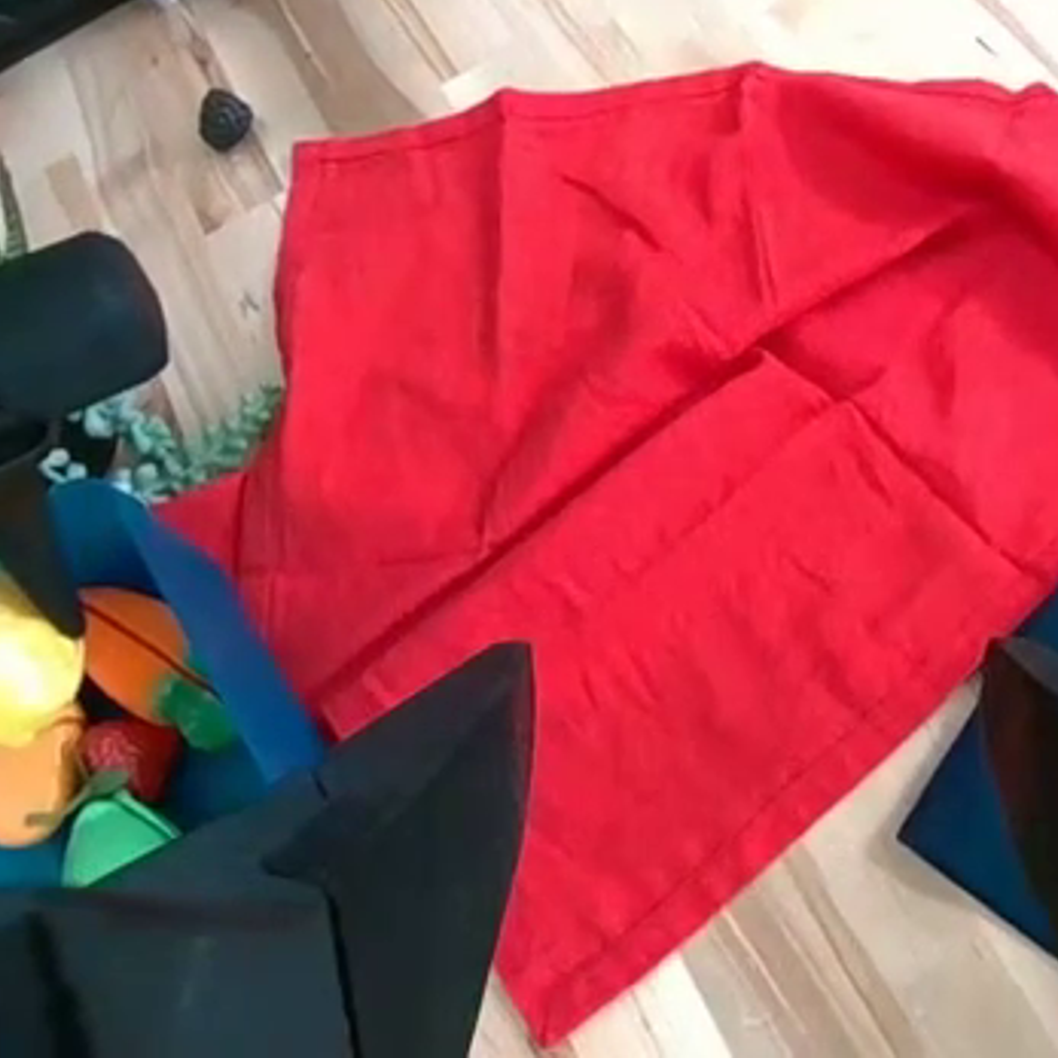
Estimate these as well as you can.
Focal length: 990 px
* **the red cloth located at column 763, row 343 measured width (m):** 0.369
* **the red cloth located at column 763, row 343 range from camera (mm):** 386
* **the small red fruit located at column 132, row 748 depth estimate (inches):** 13.8
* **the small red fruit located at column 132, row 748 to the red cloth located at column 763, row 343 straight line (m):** 0.274
